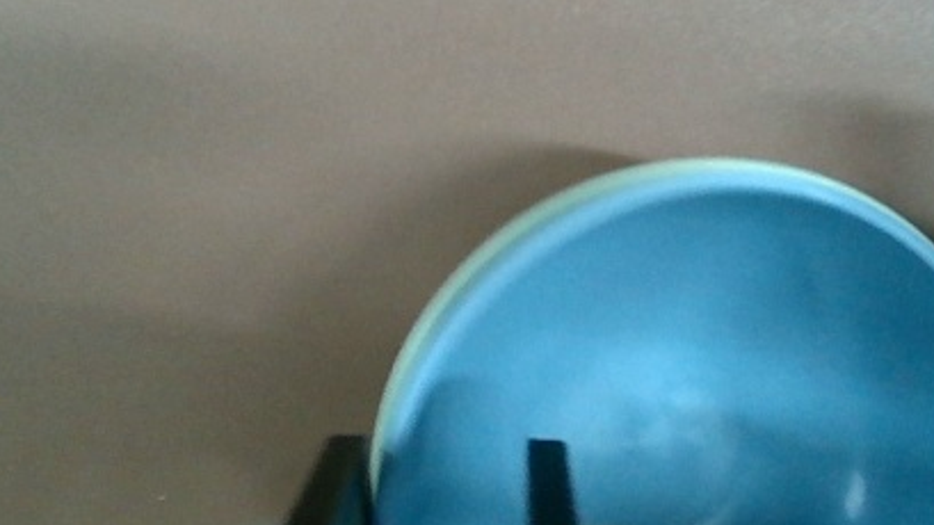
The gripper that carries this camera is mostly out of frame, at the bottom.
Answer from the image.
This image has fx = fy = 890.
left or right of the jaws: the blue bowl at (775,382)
right
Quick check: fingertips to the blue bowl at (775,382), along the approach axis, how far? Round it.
0.04 m
